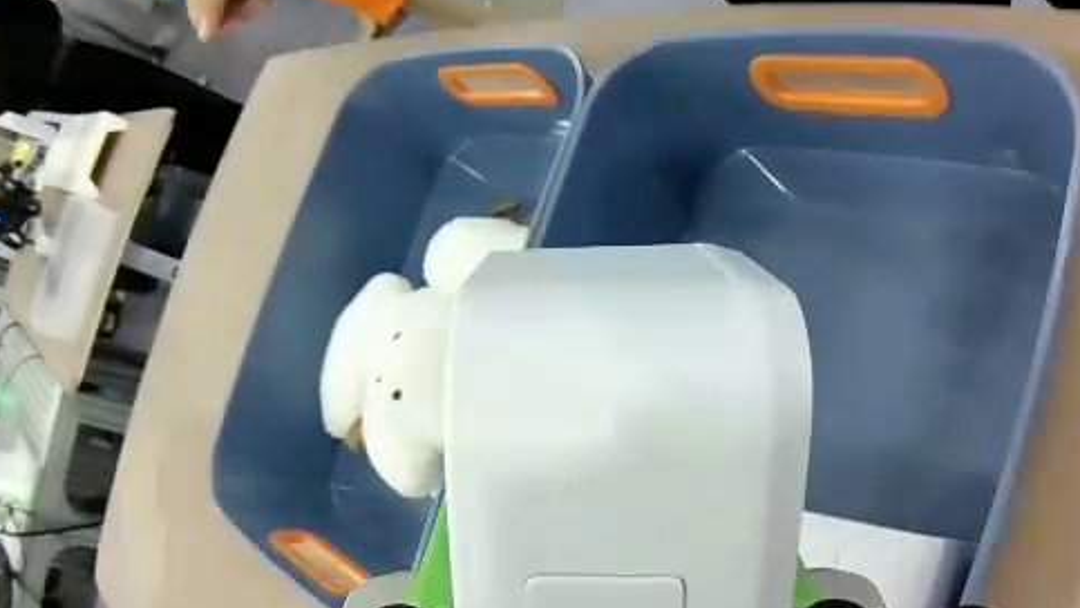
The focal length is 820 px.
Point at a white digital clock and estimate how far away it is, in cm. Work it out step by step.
Location: (629, 517)
Endpoints: (448, 529), (799, 529)
Apparent size = 799 − 448 = 351 px
Physical size ≈ 4.3 cm
Depth = focal length × physical size / apparent size = 820 × 4.3 / 351 = 10.0 cm
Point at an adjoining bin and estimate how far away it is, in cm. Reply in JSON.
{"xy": [314, 358], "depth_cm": 48.0}
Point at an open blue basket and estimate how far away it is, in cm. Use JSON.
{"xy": [1027, 204], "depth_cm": 28.9}
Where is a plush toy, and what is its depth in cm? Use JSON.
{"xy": [383, 385], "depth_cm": 35.1}
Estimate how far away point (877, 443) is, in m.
0.303
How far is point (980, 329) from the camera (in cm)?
29.0
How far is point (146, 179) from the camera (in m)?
1.578
